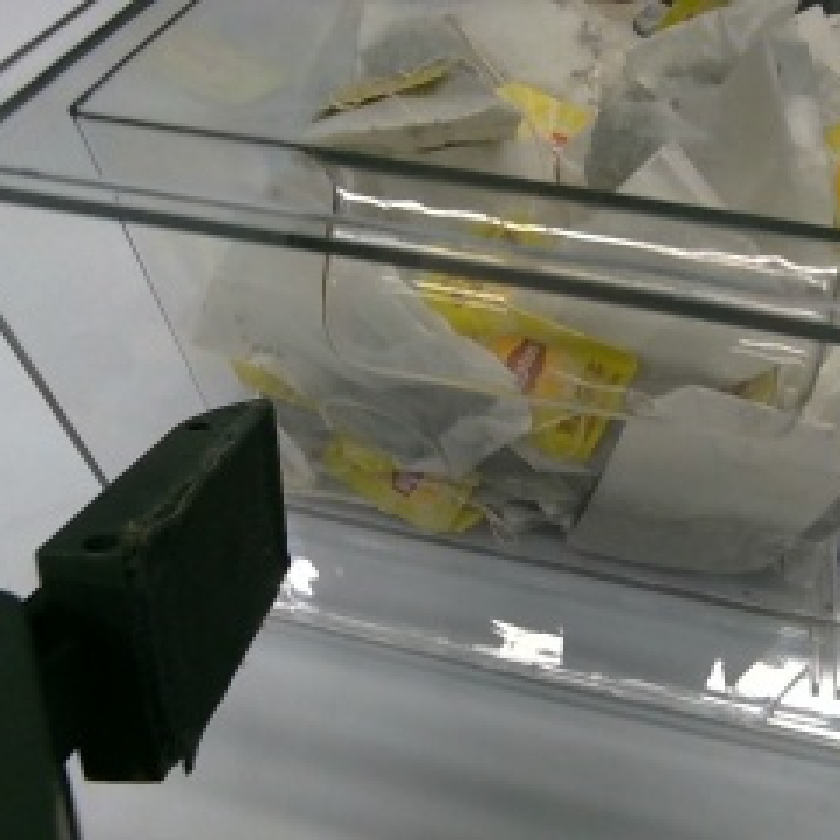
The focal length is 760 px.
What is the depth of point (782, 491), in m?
0.136
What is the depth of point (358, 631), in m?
0.167
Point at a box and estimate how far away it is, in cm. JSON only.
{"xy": [600, 432], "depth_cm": 13.7}
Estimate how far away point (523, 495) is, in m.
0.158
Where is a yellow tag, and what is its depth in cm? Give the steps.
Position in the image: (414, 498)
Endpoints: (327, 466), (481, 513)
Span in pixels = √((481 - 327)² + (513 - 466)²) = 161 px
Physical span ≈ 3.5 cm
Depth = focal length × physical span / span in pixels = 760 × 3.5 / 161 = 16.5 cm
